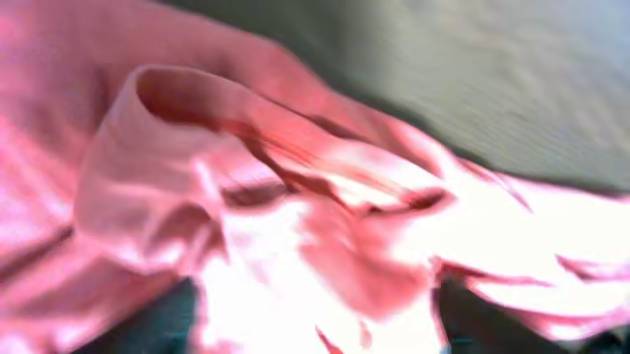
> So how far is the surface at <181, 298> from the surface at <366, 90>?
approx. 128 millimetres
> What depth does the camera see the surface at <181, 298> at?
approx. 89 millimetres
> Say the depth of the surface at <612, 57>.
approx. 259 millimetres
> what is distance of the surface at <560, 190> to the camera
approx. 281 millimetres
